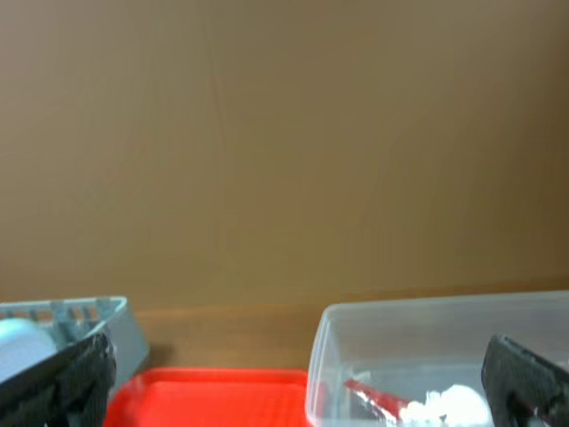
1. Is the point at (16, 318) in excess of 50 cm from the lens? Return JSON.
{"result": true}
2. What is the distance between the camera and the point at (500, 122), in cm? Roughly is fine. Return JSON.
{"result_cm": 55}
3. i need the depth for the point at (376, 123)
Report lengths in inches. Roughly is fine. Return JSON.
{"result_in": 23}
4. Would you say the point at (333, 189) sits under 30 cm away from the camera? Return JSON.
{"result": false}
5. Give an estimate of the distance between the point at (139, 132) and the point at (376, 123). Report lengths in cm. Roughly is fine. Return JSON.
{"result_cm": 39}
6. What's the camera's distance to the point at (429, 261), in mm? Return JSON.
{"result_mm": 645}
